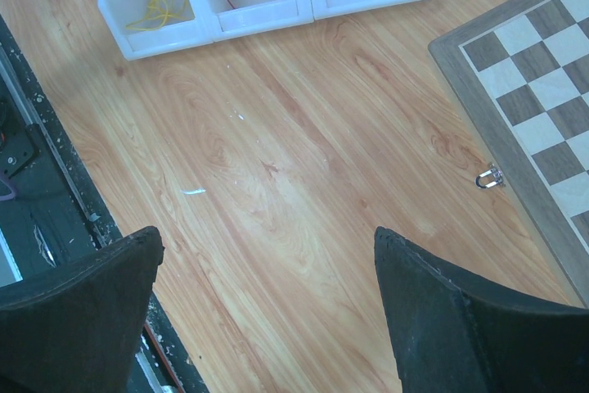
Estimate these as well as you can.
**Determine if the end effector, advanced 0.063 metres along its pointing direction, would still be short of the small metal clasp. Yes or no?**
Yes

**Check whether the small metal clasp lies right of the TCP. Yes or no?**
Yes

